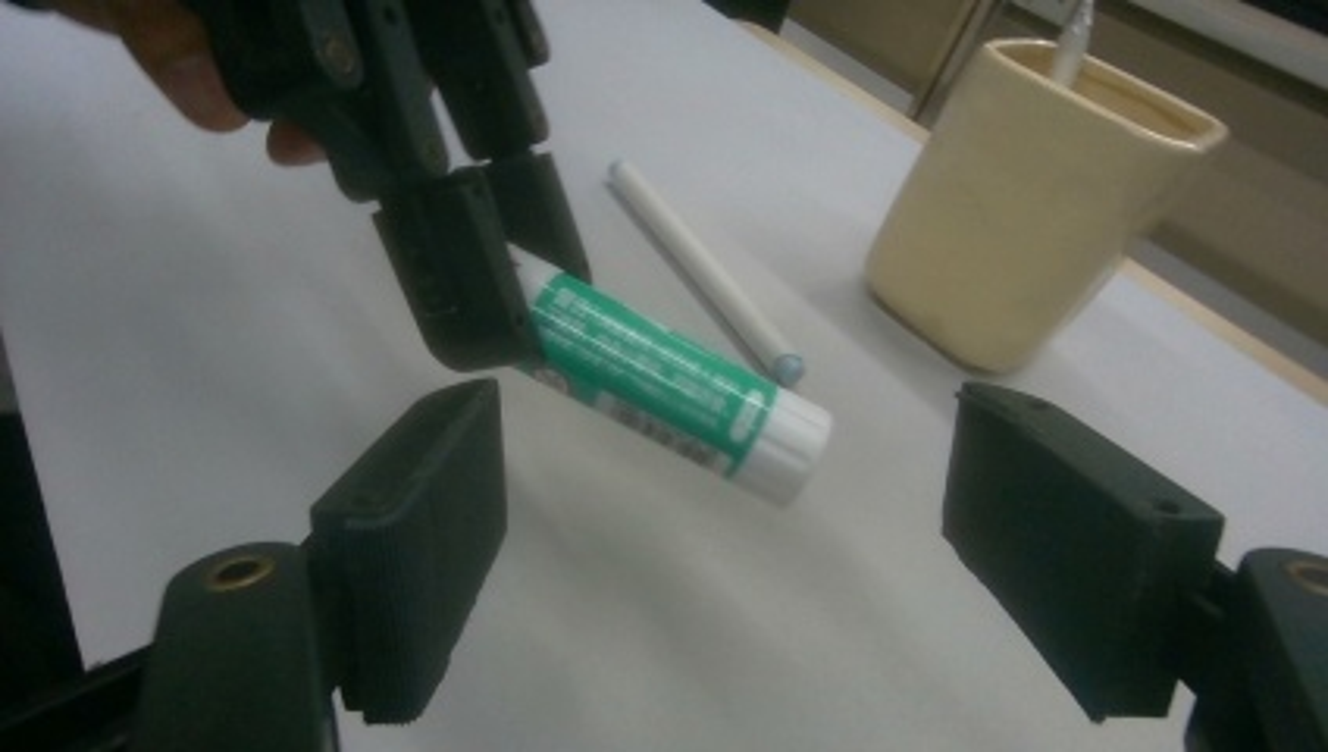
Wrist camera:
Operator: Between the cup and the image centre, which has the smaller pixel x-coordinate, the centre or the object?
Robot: The centre.
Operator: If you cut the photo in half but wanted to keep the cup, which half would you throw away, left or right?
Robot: Left.
